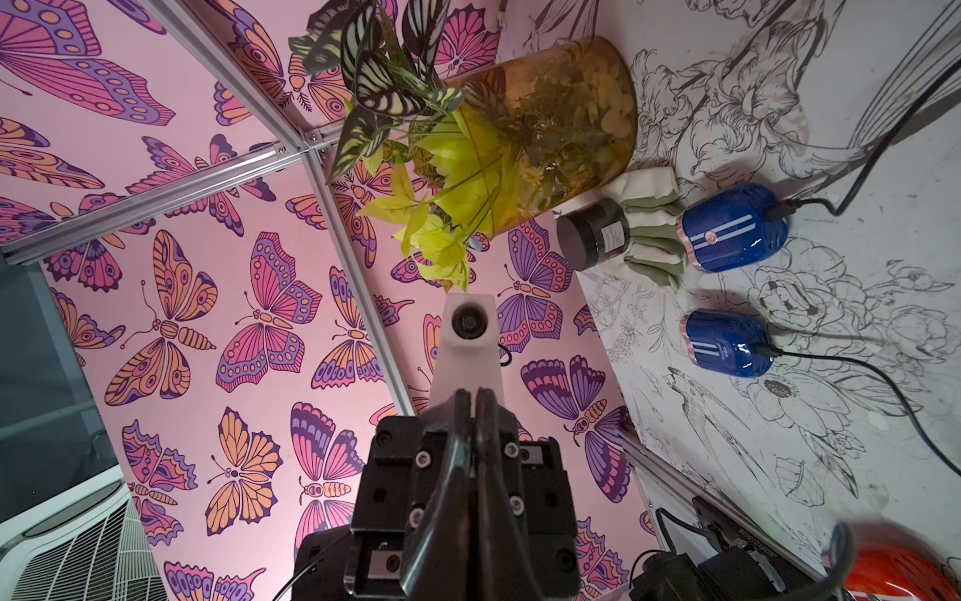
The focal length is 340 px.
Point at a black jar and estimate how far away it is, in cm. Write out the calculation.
Location: (592, 242)
Opposite edges: (583, 208), (604, 260)
Size in pixels = √((604 − 583)² + (260 − 208)²) = 56 px
True size ≈ 6.3 cm
Depth = focal length × true size / size in pixels = 340 × 6.3 / 56 = 38.2 cm
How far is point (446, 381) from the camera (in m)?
0.19
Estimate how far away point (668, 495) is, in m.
0.58
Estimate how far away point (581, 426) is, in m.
0.71
